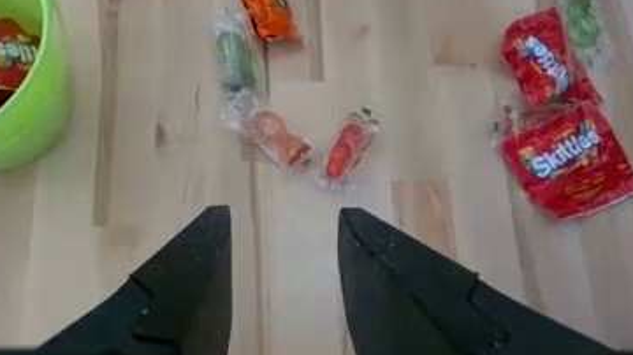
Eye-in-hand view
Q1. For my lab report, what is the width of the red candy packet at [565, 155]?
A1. 8.2 cm

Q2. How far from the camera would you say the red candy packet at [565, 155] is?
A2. 41.4 cm

